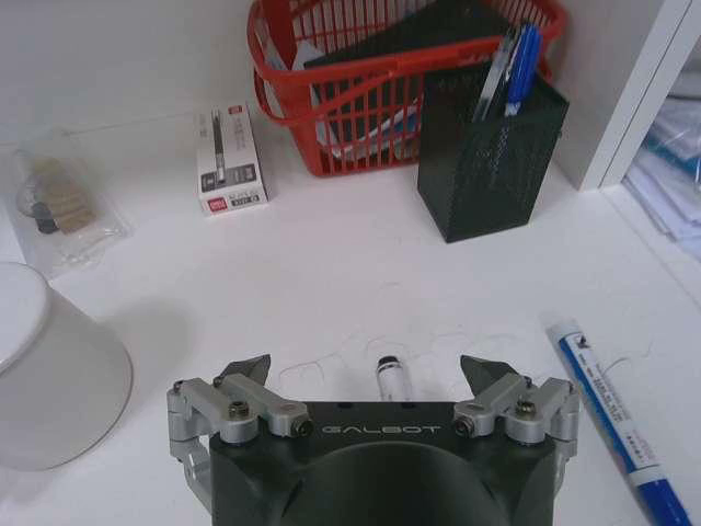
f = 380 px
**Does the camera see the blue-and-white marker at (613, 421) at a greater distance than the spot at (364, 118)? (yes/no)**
No

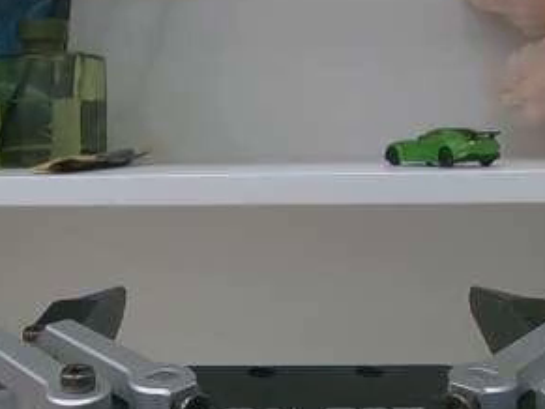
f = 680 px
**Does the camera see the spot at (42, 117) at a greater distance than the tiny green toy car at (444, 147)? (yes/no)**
Yes

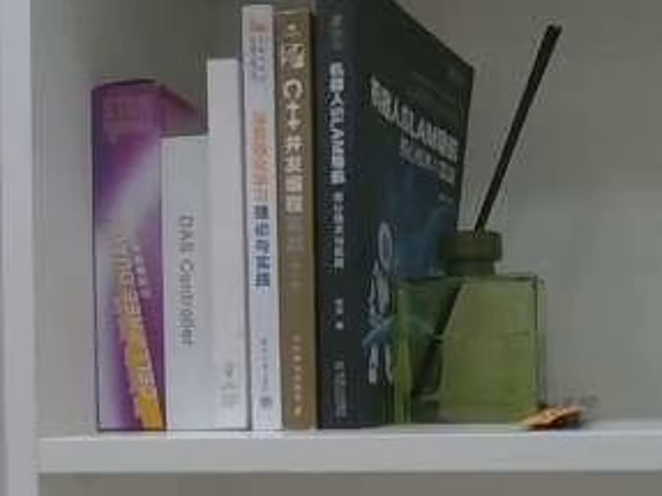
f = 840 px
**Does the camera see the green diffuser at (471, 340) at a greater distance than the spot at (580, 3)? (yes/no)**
No

